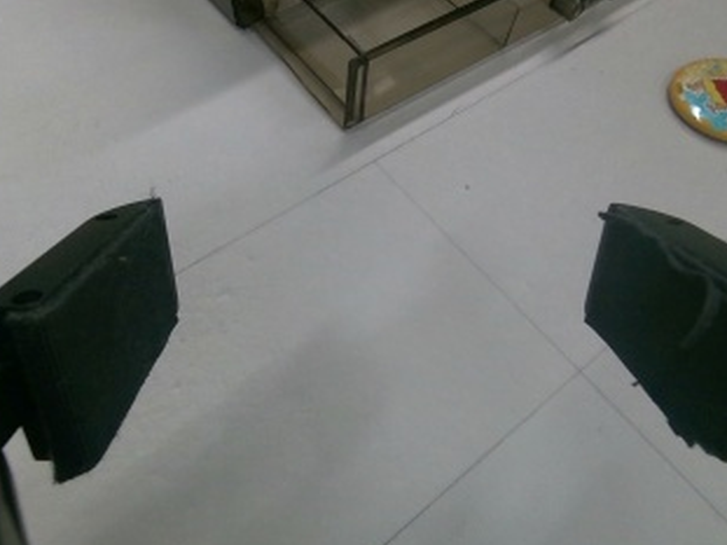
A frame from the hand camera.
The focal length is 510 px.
Tell me the distance from the camera to pixel (113,192). Measure in m. 0.161 metres
If you stretched a string from pixel (697,450) straight to pixel (695,141), how long would it be? Measure in m. 0.111 metres
I'd like the distance from the camera to pixel (515,120). Measure in m. 0.184 metres
Between pixel (22,19) and pixel (15,340), which is further from where the shot was taken? pixel (22,19)
Distance of pixel (697,450) from the lens? Measure in m. 0.133 metres
From where this photo was taken, how far away is pixel (695,141)? Measure in m. 0.184 metres
Estimate the real-world distance between pixel (15,340) and pixel (22,19). Measure in m. 0.199 metres
Pixel (676,335) is how far from the camera? Measure in m. 0.074 metres
